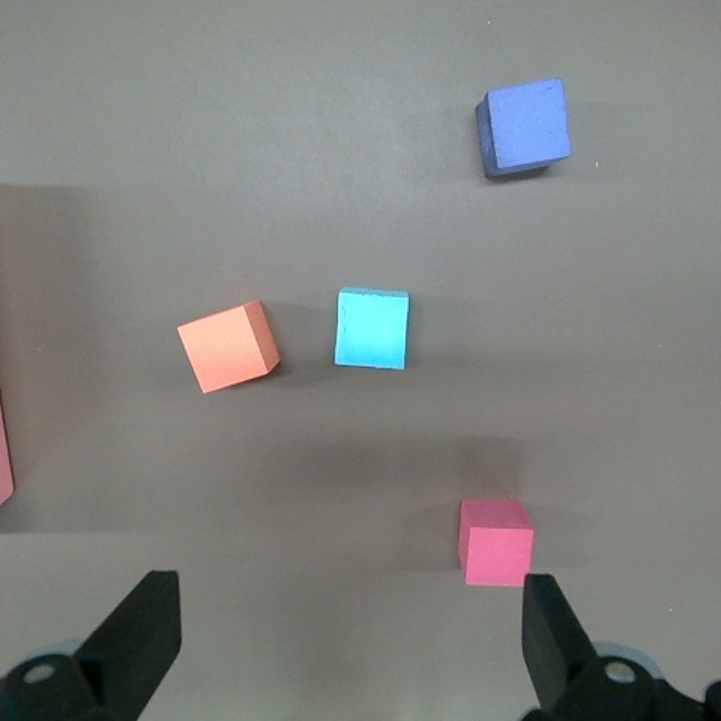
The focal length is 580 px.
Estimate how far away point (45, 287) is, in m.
0.534
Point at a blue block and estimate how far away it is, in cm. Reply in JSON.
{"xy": [521, 119], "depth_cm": 45.0}
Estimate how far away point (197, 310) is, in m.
0.539
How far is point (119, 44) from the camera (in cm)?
49.0
